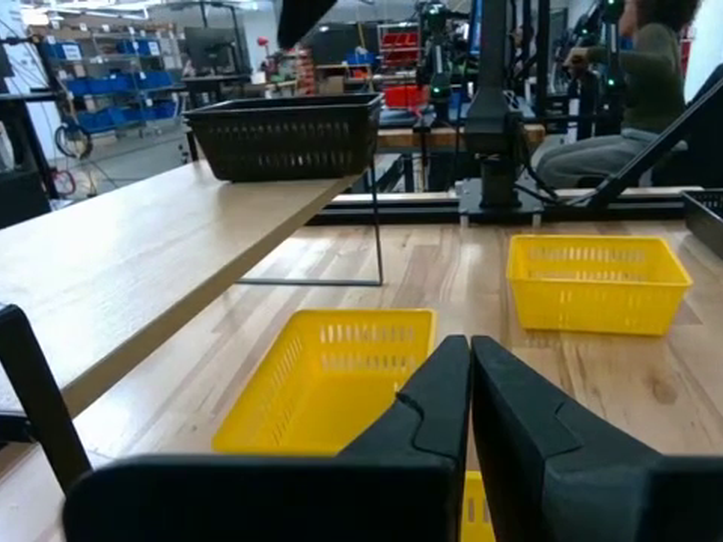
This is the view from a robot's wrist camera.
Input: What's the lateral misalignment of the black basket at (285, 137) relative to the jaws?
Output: 13.5 centimeters left, roughly.
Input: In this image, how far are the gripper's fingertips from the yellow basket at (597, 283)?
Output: I'd put it at 35.2 centimeters.
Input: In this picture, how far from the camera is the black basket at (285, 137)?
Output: 41.5 centimeters from the camera.
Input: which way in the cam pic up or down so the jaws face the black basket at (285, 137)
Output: Go up to aim at the black basket at (285, 137).
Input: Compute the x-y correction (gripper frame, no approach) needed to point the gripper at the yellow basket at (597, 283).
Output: In the tool frame, pointing the fingers straight at the yellow basket at (597, 283) calls for a shift of 13.6 centimeters right and 10.0 centimeters down.
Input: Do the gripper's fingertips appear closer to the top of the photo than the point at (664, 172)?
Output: No.
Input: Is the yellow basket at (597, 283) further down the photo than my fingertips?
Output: No.
